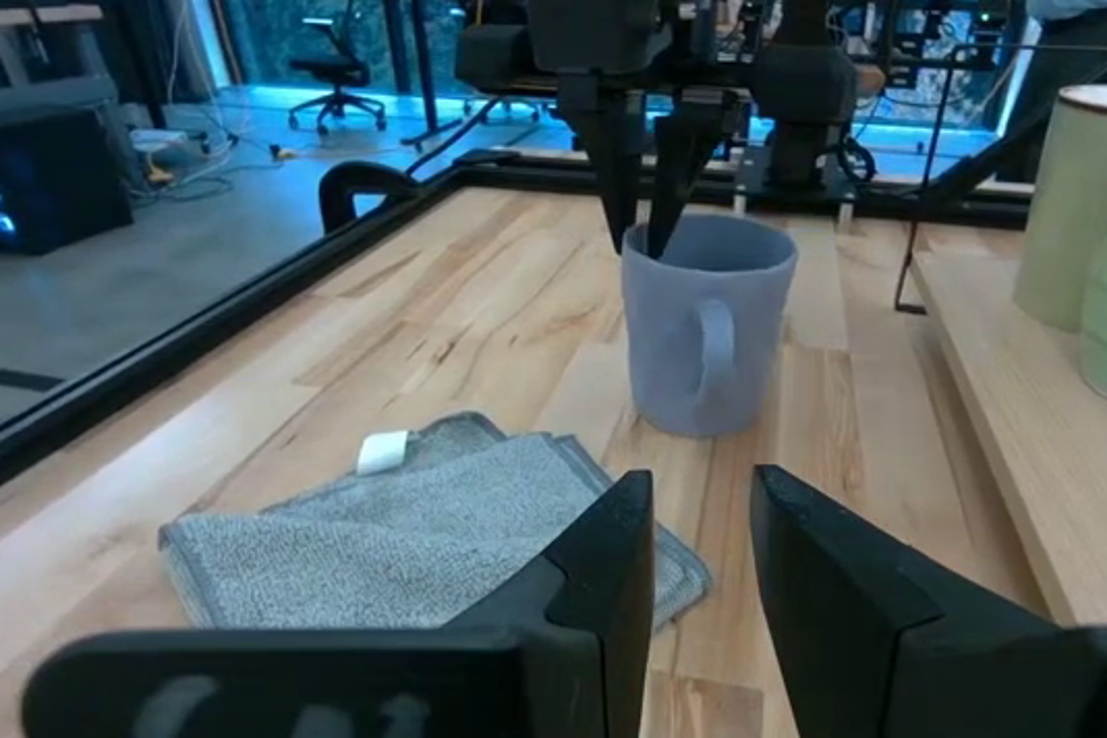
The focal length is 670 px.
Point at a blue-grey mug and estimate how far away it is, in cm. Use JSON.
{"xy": [705, 293], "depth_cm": 30.2}
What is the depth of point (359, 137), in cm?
443.9
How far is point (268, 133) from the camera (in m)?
4.381
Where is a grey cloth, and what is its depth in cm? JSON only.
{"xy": [378, 552], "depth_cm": 25.4}
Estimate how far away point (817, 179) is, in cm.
71.5
